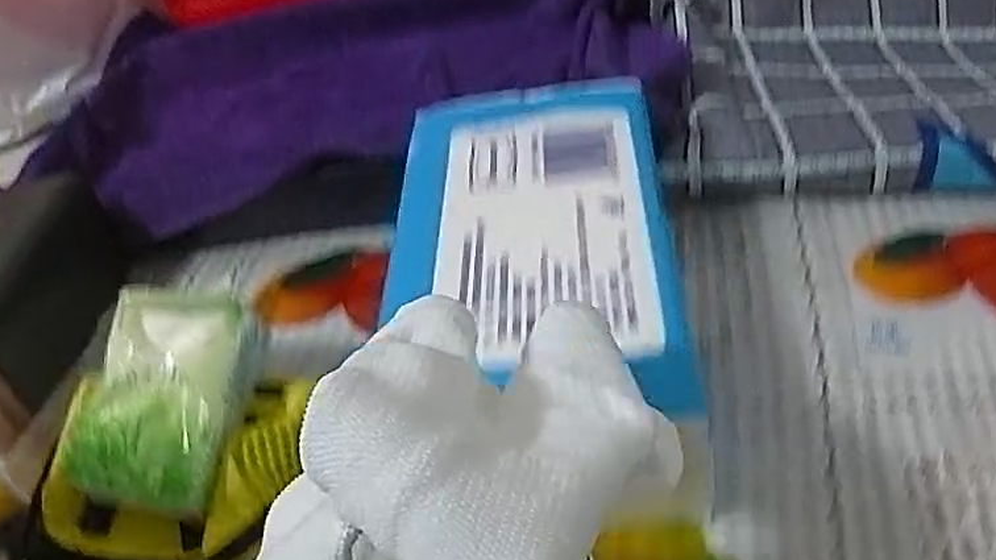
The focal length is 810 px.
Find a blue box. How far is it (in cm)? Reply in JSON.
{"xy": [548, 236], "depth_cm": 24.2}
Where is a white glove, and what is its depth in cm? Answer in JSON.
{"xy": [481, 457], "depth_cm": 11.1}
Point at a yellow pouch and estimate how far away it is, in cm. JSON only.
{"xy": [138, 526], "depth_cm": 25.1}
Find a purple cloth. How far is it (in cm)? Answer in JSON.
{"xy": [337, 75], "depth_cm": 47.3}
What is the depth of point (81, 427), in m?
0.248
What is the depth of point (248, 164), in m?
0.416
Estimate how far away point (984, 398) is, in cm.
24.0
